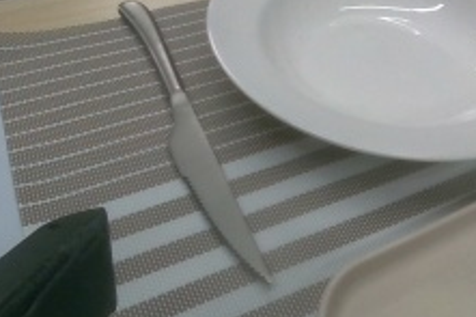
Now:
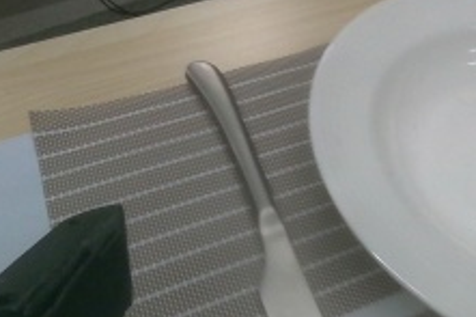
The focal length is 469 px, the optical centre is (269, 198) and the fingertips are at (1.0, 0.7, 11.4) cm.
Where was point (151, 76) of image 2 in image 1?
[92, 17]
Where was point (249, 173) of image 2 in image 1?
[165, 71]
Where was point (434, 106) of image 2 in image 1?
[310, 23]
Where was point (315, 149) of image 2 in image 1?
[215, 51]
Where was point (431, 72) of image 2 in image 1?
out of view
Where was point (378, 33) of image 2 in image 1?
out of view
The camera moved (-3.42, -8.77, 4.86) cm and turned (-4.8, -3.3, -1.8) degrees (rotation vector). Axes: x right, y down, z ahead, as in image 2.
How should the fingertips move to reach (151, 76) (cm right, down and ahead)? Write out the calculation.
Match in image 1: (92, 17)
Lens distortion: small
Without the rotation = (92, 17) rotated by (4.8, 3.3, 1.8) degrees = (123, -31)
Parallax in y = -31 - 76 = -107 px
Pixels from centre = -31 - 198 = -229 px
Depth = (focal length * move down - pixels from centre * move ahead) / parallax = (469 * (-8.77) - (-229) * 4.86) / (-107) = (-4113.13 - (-1112.94)) / (-107) = -3000.19 / (-107) = 28.0 cm
Right of the camera = (x - centre x) * depth / focal length = (151 - 269) * 28.0 / 469 = -7.0 cm
Down from the camera = (y - centre y) * depth / focal length = (76 - 198) * 28.0 / 469 = -7.3 cm
From the fingertips = (right, down, depth) - fingertips = (-7.0, -7.3, 28.0) - (1.0, 0.7, 11.4) = (-8.0, -8.0, 16.6) cm
Between the fingers? no
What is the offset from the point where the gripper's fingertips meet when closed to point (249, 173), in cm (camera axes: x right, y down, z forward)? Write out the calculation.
Match in image 1: (165, 71)
Lens distortion: small
Without the rotation = (165, 71) rotated by (4.8, 3.3, 1.8) degrees = (195, 27)
Parallax in y = 27 - 173 = -146 px
Pixels from centre = 27 - 198 = -171 px
Depth = (focal length * move down - pixels from centre * move ahead) / parallax = (469 * (-8.77) - (-171) * 4.86) / (-146) = (-4113.13 - (-831.06)) / (-146) = -3282.07 / (-146) = 22.5 cm
Right of the camera = (x - centre x) * depth / focal length = (249 - 269) * 22.5 / 469 = -1.0 cm
Down from the camera = (y - centre y) * depth / focal length = (173 - 198) * 22.5 / 469 = -1.2 cm
From the fingertips = (right, down, depth) - fingertips = (-1.0, -1.2, 22.5) - (1.0, 0.7, 11.4) = (-2.0, -1.9, 11.1) cm
Between the fingers? no
